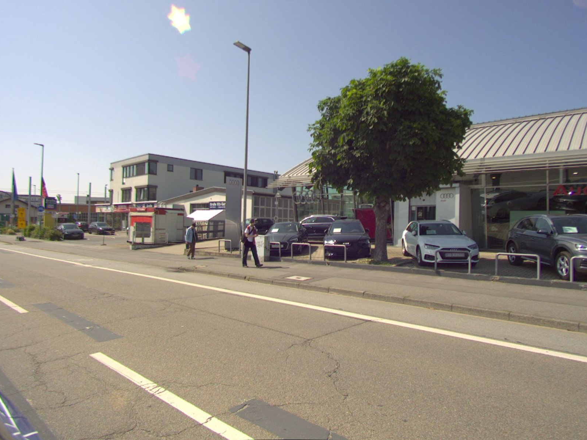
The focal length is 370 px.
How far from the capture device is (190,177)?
58.2m

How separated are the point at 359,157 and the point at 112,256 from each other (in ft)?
48.2

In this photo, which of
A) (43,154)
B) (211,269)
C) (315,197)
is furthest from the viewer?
(43,154)

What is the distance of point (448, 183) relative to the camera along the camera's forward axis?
38.5 feet

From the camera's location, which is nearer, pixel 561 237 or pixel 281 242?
pixel 561 237

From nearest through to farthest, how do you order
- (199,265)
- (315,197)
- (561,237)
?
(561,237) < (199,265) < (315,197)

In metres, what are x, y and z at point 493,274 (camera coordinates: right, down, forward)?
(5.23, 1.37, 9.59)

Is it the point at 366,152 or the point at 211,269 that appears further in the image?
the point at 211,269

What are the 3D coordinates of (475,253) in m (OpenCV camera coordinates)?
(5.56, 0.99, 11.21)

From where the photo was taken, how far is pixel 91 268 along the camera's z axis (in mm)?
13638

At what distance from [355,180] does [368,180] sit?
1.47 feet

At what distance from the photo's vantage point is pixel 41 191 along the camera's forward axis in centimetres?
5073

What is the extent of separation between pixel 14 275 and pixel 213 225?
17659mm

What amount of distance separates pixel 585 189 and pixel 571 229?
5.85 metres

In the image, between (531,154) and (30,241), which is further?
(30,241)

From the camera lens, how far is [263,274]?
11.5 metres

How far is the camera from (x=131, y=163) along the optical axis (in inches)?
2136

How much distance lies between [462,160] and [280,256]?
7.74 m

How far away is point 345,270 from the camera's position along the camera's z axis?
12022 millimetres

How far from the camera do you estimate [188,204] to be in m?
43.0

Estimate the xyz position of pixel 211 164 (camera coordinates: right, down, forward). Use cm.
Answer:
(-1293, -861, 5799)

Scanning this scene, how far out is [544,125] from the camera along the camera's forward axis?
18698 mm

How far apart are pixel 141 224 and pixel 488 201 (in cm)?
2077
